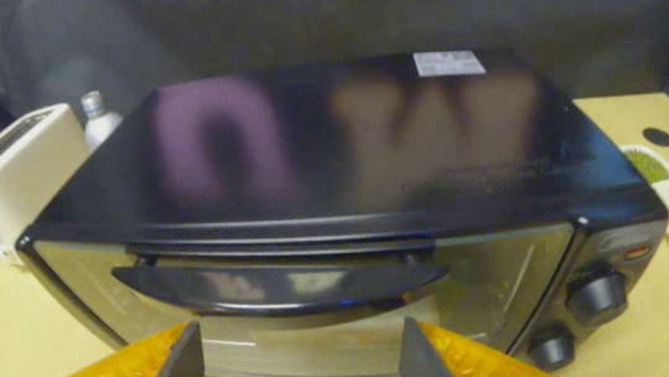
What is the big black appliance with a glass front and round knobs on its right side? A toaster oven
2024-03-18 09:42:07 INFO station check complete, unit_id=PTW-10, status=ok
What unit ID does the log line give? The unit ID is PTW-10.
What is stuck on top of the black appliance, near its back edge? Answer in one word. Label
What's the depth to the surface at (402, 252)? Approx. 15.3 cm.
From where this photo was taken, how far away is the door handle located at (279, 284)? Approx. 14.8 cm.
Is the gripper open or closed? The gripper is open.
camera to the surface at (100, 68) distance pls Approx. 61.2 cm.
